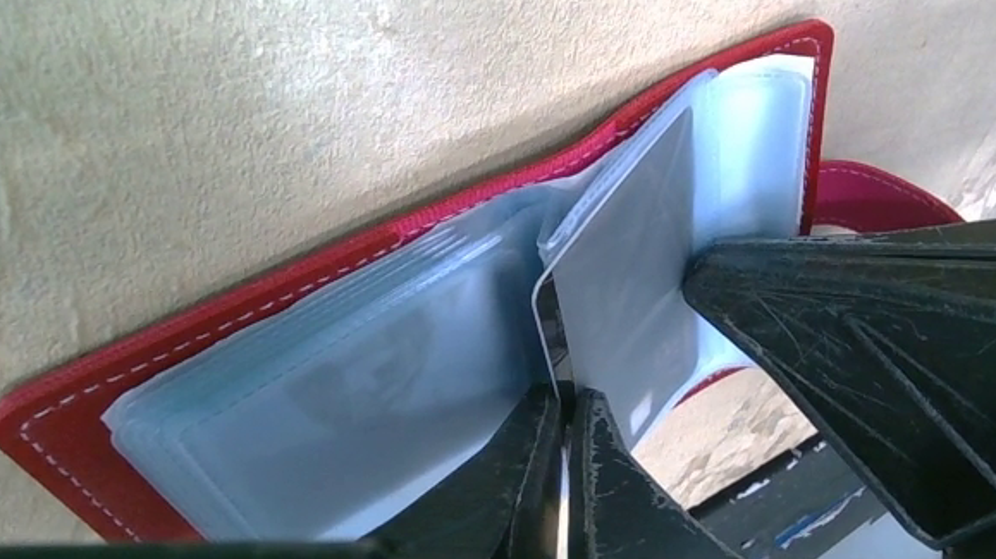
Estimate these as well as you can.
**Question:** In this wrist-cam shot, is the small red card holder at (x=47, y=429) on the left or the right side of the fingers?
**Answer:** Left.

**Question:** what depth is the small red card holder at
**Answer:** About 97 mm.

